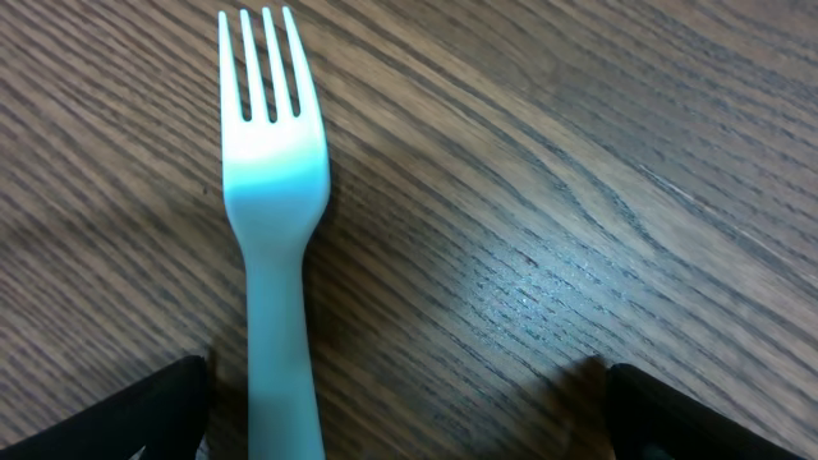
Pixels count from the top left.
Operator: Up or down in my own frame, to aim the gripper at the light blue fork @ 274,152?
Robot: It's up.
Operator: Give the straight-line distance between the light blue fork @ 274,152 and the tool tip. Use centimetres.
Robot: It's 6.1cm.
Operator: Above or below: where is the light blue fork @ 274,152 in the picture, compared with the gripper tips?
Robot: The light blue fork @ 274,152 appears above the gripper tips in the picture.
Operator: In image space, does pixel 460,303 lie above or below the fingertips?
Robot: In the image, pixel 460,303 is above the fingertips.
